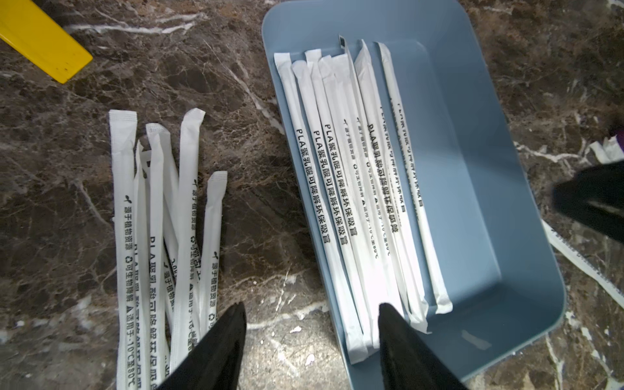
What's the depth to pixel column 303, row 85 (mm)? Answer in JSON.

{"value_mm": 188}

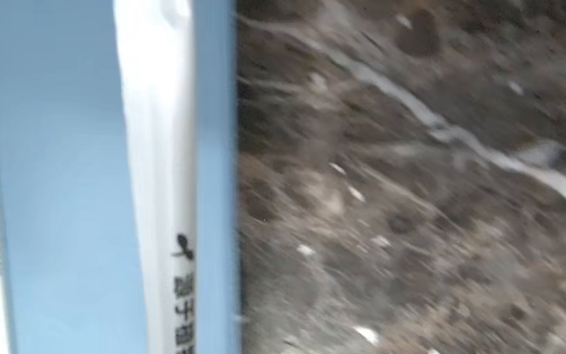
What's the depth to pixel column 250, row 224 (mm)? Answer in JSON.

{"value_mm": 198}

